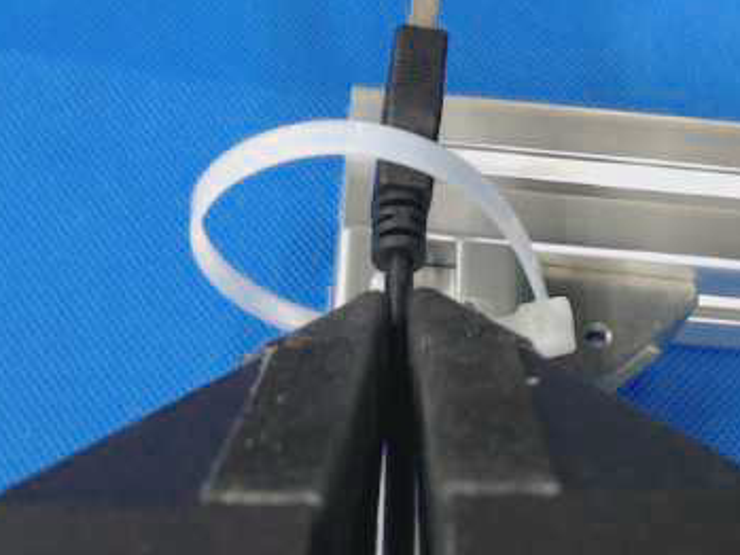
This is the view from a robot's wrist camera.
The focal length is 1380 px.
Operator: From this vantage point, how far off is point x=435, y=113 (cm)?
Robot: 16.2
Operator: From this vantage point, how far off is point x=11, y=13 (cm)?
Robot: 26.4
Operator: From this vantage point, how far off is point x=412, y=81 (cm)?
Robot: 16.4
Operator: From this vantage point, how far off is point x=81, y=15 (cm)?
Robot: 26.5
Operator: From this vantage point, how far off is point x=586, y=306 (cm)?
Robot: 21.8
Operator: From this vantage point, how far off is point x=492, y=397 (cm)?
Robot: 11.2
